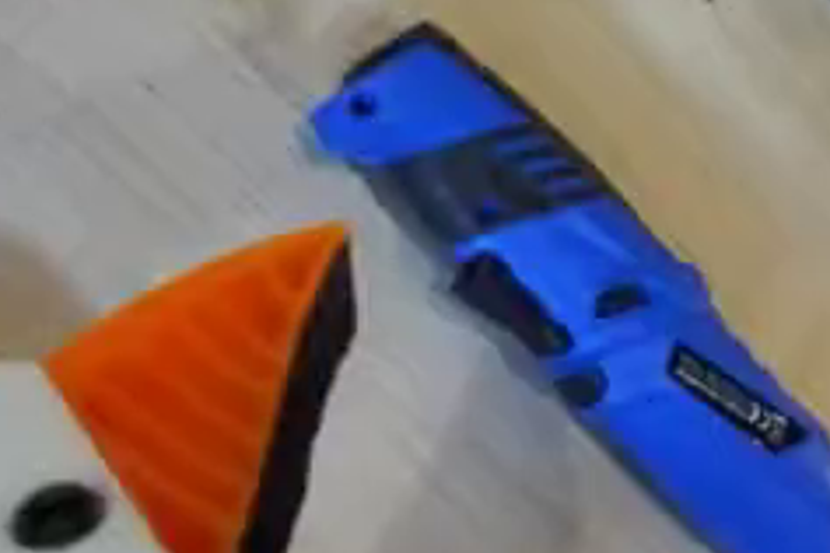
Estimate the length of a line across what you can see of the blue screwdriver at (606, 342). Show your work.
Real span ≈ 4.9 cm
Opposite edges: (555, 392), (689, 263)
Apparent span = sqrt((689 - 555)^2 + (392 - 263)^2) = 186 px
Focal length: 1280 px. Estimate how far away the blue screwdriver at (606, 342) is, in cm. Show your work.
Depth = focal length * real span / apparent span = 1280 * 4.9 / 186 = 33.7 cm
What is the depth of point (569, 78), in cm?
37.9
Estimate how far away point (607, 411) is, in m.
0.332
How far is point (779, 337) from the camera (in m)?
0.409
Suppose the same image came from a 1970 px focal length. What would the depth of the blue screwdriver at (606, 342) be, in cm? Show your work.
Depth = focal length * real span / apparent span = 1970 * 4.9 / 186 = 51.9 cm
